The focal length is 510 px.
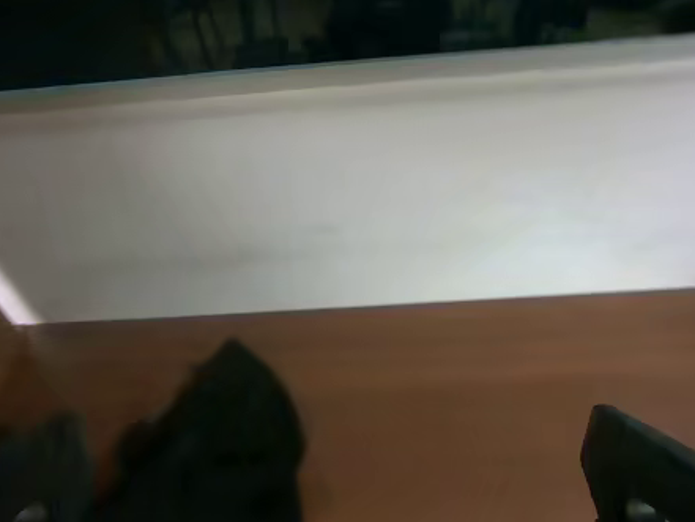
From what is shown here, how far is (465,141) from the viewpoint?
61.2 centimetres

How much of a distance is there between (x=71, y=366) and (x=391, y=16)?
0.69m

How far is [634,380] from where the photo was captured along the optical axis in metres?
0.71

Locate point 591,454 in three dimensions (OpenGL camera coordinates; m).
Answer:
(0.045, -0.036, -0.095)

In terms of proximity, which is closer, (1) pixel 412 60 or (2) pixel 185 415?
(1) pixel 412 60

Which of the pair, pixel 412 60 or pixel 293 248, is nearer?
pixel 412 60

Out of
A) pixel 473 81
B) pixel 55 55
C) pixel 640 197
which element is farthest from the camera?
pixel 640 197

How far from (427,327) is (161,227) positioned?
0.42 meters

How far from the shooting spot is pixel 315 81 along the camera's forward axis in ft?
1.85

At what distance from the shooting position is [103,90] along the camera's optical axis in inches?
22.58

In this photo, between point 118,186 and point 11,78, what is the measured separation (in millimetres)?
184

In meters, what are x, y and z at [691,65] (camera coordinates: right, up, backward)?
(0.371, 0.211, -0.548)

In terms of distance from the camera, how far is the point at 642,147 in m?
0.62

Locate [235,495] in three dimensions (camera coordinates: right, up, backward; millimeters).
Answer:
(-126, -263, -574)

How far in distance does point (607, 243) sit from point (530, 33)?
329 mm

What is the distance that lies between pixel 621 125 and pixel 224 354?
619 millimetres

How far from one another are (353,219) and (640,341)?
0.46 meters

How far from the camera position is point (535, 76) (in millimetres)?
554

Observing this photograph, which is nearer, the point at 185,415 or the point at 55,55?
the point at 55,55

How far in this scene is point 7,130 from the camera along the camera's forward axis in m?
0.59

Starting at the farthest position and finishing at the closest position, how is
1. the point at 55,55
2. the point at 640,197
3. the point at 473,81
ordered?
the point at 640,197 → the point at 55,55 → the point at 473,81

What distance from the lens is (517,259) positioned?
76.3 centimetres

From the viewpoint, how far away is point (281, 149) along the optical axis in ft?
2.03
